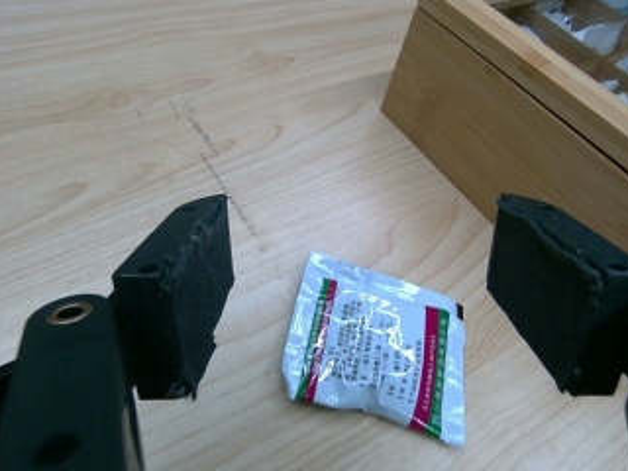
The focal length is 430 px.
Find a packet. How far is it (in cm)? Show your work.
Position in the image: (371, 360)
Edges: (292, 322), (462, 370)
Size in pixels = sqrt((462 - 292)^2 + (370 - 322)^2) = 177 px
Actual size ≈ 7.9 cm
Distance from the camera = focal length * actual size / size in pixels = 430 * 7.9 / 177 = 19.2 cm
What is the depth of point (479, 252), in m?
0.238
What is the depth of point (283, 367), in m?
0.170
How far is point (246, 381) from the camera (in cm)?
17.3
